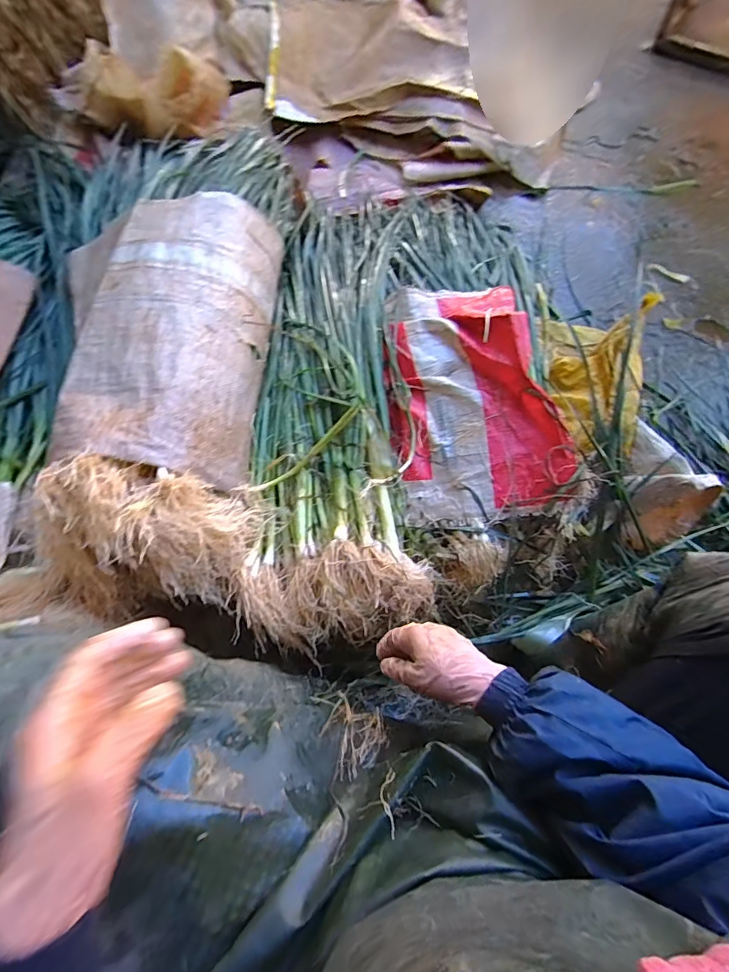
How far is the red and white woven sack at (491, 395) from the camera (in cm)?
66.3
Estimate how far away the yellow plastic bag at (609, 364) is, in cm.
67.2
